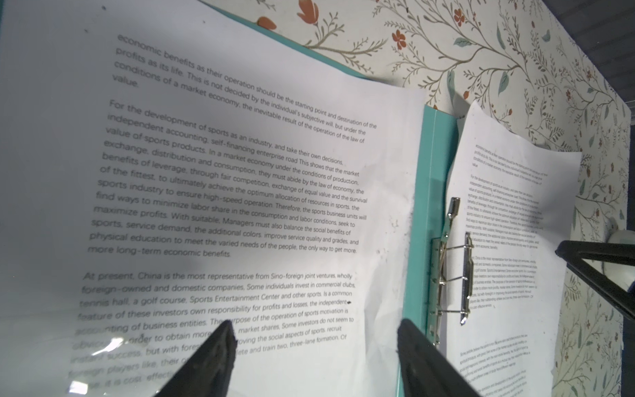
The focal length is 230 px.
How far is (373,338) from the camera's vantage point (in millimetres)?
165

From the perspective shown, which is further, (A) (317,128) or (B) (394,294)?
(B) (394,294)

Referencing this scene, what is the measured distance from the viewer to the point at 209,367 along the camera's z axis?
2.81 inches

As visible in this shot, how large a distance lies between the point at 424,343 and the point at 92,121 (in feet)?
0.52

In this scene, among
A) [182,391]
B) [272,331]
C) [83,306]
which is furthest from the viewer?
[272,331]

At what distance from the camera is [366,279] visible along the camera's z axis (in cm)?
16.2

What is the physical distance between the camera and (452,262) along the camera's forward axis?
20.7 cm

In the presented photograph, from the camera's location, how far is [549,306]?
30.4 cm

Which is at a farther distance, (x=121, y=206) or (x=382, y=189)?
(x=382, y=189)

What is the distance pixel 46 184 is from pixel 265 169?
9.2 centimetres

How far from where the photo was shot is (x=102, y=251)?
102 millimetres

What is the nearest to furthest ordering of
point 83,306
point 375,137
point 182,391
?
1. point 182,391
2. point 83,306
3. point 375,137

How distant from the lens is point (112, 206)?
104 mm

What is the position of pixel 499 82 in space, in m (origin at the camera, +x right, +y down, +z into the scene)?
(0.200, -0.119, 0.257)

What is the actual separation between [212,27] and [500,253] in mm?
315

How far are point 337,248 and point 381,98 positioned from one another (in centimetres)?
10.8

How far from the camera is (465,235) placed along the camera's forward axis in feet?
0.71

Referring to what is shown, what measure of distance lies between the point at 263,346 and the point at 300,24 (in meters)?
0.19

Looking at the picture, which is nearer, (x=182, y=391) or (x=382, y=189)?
(x=182, y=391)

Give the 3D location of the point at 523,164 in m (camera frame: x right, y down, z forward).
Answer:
(0.239, -0.037, 0.269)

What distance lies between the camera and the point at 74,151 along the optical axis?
98 millimetres

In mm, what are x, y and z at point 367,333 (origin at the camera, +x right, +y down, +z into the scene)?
(36, 90, 163)

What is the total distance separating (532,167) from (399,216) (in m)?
0.23
